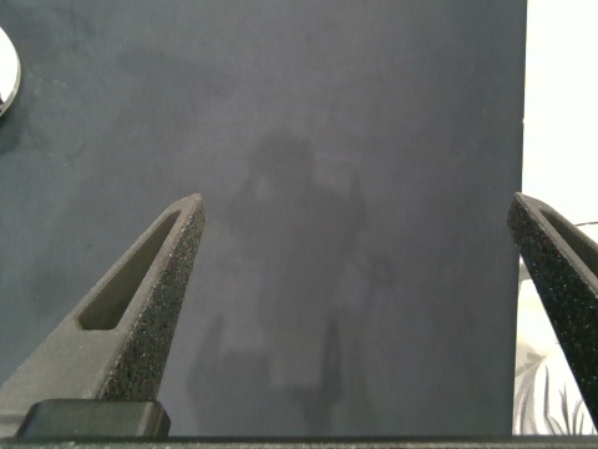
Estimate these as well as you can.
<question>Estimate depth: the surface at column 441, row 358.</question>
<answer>38.8 centimeters</answer>
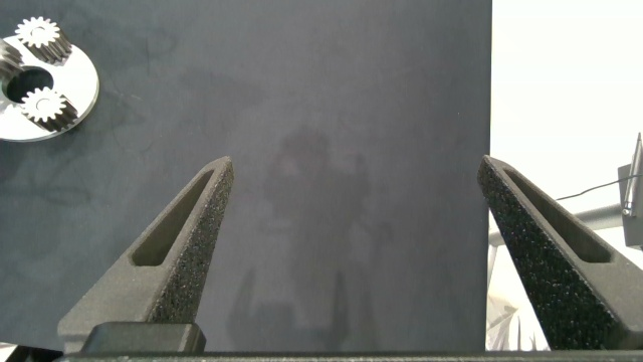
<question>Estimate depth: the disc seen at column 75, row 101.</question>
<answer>37.3 centimeters</answer>
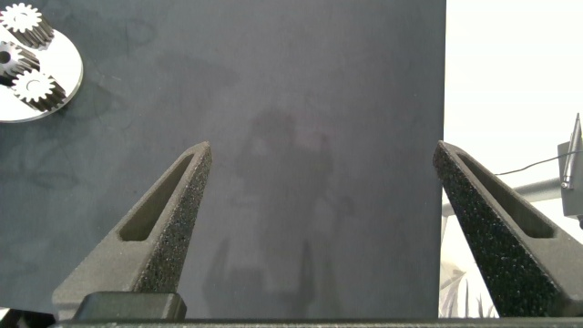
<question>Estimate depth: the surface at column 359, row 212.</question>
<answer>41.4 centimeters</answer>
